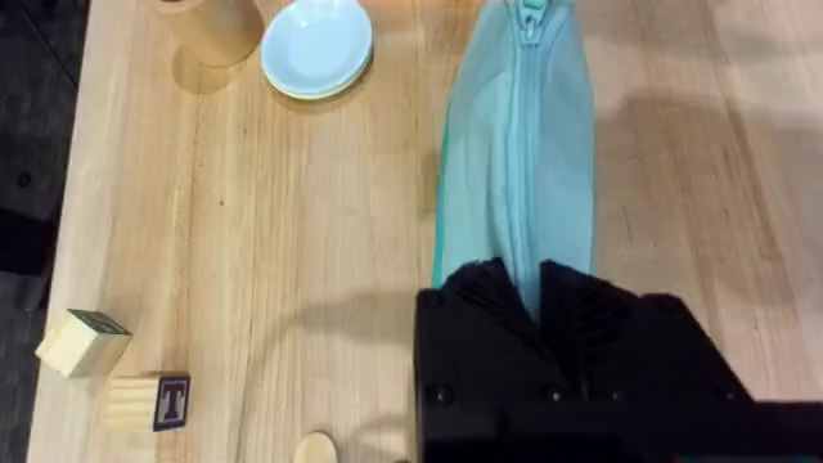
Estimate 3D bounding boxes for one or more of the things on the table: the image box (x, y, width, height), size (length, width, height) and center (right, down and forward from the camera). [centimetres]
wooden alphabet block: [105, 373, 85, 59], [3.3, 3.0, 2.9], [-15.0, 9.8, 26.9] cm
wooden alphabet block: [36, 310, 95, 67], [3.6, 3.3, 3.0], [-19.5, 6.9, 28.4] cm

